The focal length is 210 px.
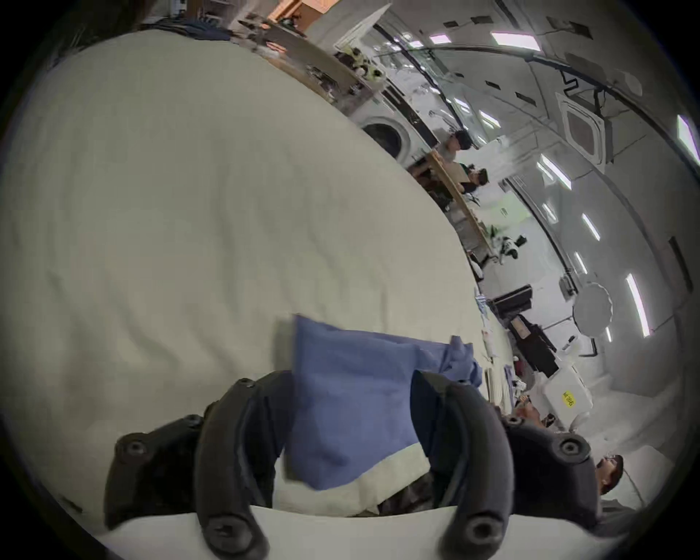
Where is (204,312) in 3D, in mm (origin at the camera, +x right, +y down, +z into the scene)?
(-103, 22, 122)

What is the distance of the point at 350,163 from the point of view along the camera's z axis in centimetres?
43.1

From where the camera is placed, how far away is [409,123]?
1.077m

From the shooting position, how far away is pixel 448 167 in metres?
1.666

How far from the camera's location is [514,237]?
357.5cm

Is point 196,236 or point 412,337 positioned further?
point 412,337

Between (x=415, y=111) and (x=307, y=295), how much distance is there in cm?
144.8

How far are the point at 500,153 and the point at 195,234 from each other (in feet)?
24.653

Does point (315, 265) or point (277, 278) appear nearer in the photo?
point (277, 278)

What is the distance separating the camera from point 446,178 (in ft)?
4.745

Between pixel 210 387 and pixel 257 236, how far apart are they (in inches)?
5.34

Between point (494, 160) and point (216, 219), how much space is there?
7448 mm

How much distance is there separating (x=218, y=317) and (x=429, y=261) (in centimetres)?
51.4

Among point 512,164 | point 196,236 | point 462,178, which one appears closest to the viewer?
point 196,236

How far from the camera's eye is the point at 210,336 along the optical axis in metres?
0.119

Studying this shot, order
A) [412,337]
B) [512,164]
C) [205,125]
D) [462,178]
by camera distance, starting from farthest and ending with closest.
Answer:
1. [512,164]
2. [462,178]
3. [412,337]
4. [205,125]

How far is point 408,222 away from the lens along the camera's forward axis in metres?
0.536

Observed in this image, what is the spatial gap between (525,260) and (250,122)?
5.668 m

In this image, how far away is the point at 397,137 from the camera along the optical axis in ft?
3.902

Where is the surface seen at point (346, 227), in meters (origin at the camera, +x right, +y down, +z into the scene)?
(-0.006, -0.078, 0.298)

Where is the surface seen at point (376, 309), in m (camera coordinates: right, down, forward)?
(0.034, 0.038, 0.268)

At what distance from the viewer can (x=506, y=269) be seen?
4.093 meters

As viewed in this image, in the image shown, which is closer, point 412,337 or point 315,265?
point 315,265
